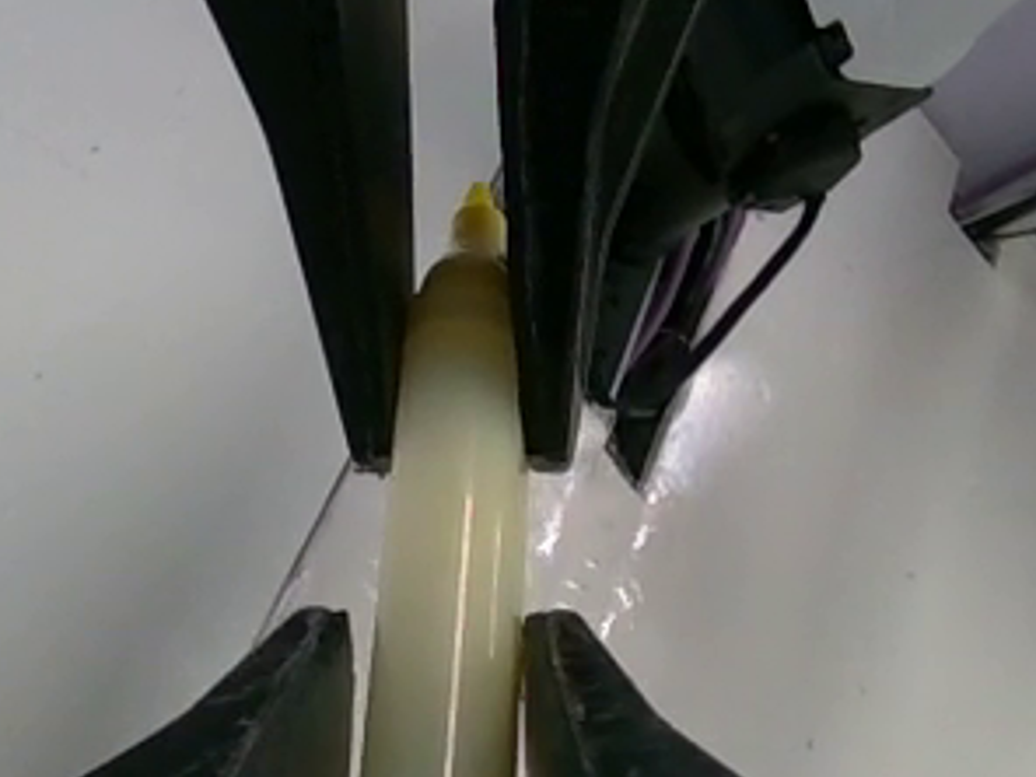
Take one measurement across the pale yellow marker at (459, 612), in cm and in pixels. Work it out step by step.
True span ≈ 1.4 cm
Endpoints: (379, 607), (519, 617)
Apparent span = √((519 - 379)² + (617 - 607)²) = 140 px
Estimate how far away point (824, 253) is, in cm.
71.3
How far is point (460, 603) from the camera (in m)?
0.131
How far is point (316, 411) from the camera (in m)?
0.444
